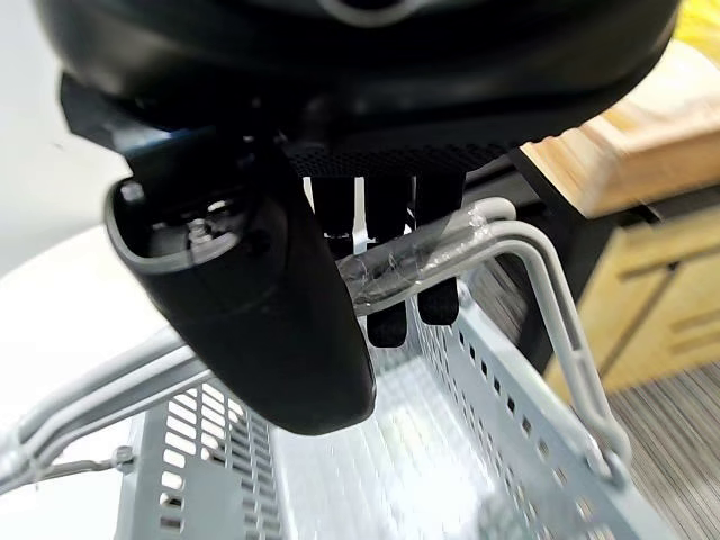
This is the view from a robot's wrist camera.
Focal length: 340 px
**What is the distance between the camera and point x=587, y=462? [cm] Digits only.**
15.5

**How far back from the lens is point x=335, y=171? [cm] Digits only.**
7.8

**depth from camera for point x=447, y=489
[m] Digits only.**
0.299

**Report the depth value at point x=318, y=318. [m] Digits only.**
0.063

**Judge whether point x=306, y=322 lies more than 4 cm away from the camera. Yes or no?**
yes

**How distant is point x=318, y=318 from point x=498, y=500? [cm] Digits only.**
30.6

